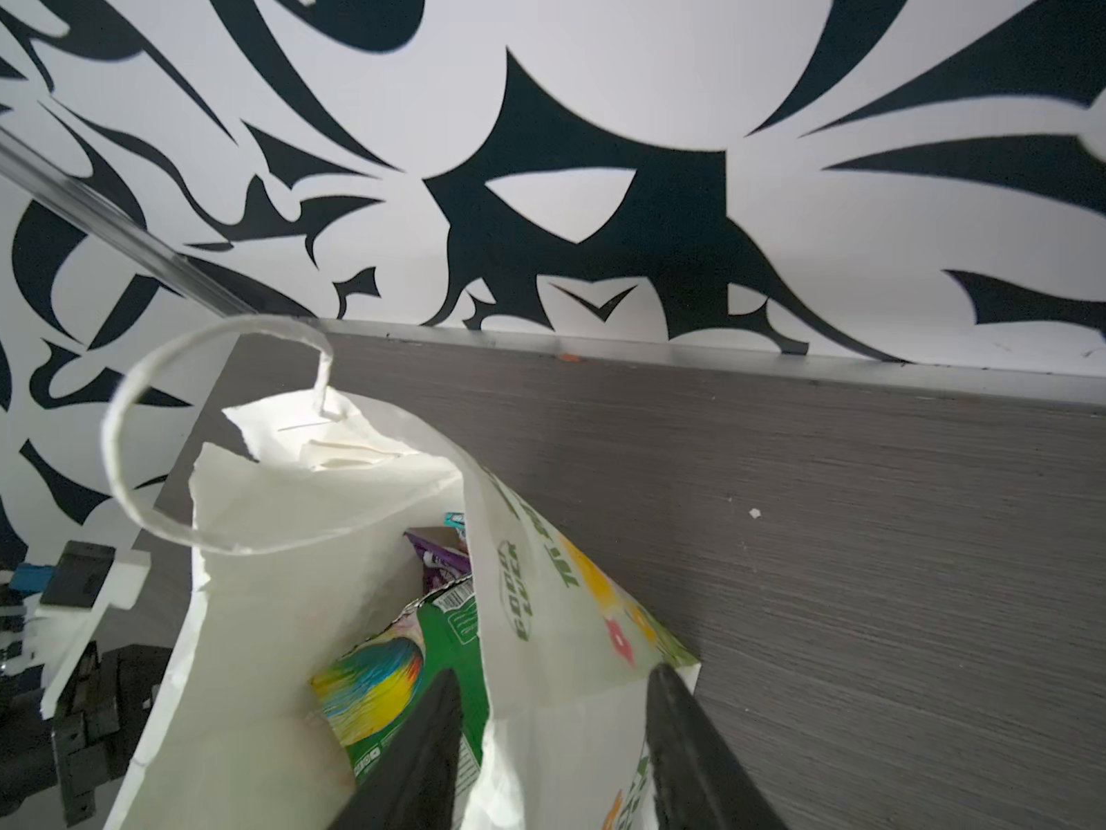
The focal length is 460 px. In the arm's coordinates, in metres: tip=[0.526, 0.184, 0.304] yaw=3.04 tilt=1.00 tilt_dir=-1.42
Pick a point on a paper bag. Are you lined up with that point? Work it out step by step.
Paper bag: pixel (316, 597)
Where the gripper would land if it went straight down: (692, 679)
Error right in the image ≈ -0.180 m
Error up in the image ≈ 0.040 m
Image right, in the arm's axes = (cos(yaw), sin(yaw)) = (cos(3.04), sin(3.04)) = (-0.995, 0.101)
Image up, in the arm's axes = (-sin(yaw), cos(yaw)) = (-0.101, -0.995)
Move = error right · image right + error up · image up = -0.180 · (-0.995, 0.101) + 0.040 · (-0.101, -0.995) = (0.175, -0.058) m
New position = tip + move = (0.526, 0.184) + (0.175, -0.058) = (0.701, 0.126) m
Length of the move = √(0.175² + (-0.058)²) = 0.184 m
Lined up (within 0.02 m)? 0.184 ≥ 0.02, so no
